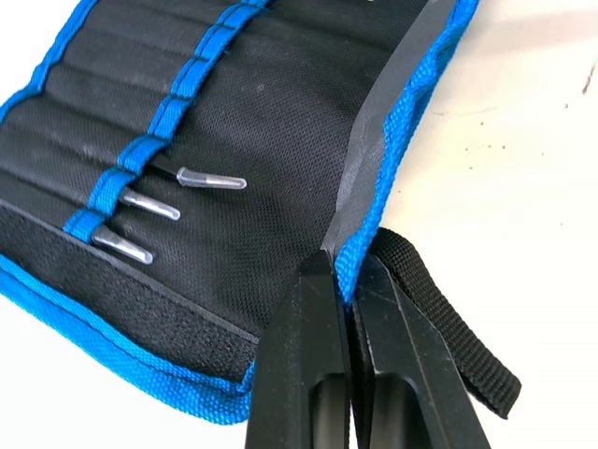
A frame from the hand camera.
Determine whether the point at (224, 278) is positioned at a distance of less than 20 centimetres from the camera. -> Yes.
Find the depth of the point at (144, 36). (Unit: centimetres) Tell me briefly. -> In this image, the depth of the point at (144, 36) is roughly 16.1 centimetres.
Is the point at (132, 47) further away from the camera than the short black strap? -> Yes.
